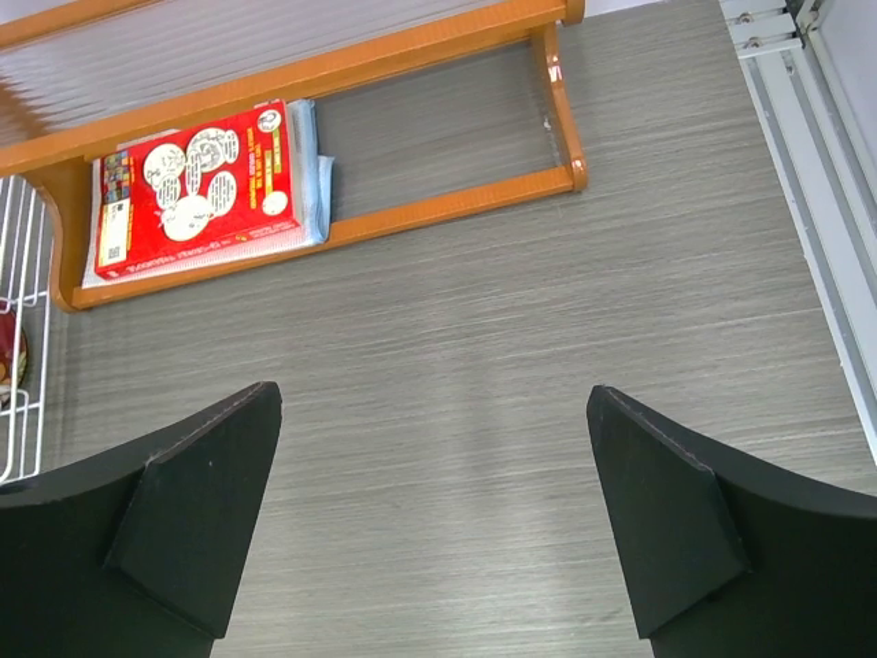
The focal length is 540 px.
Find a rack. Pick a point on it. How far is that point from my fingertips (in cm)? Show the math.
Where the fingertips would meet: at (430, 393), depth ≈ 14.9 cm
Rack: at (52, 161), depth ≈ 37.7 cm
Forward = object depth - fingertip depth = 37.7 - 14.9 = 22.8 cm
Right of the fingertips ≈ -27.3 cm
Down from the fingertips ≈ -13.7 cm
Straight-line distance = √(forward² + right² + down²) = √(22.8² + (-27.3)² + (-13.7)²) = 38.1 cm
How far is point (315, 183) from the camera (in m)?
0.469
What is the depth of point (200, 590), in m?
0.102
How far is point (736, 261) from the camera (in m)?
0.415
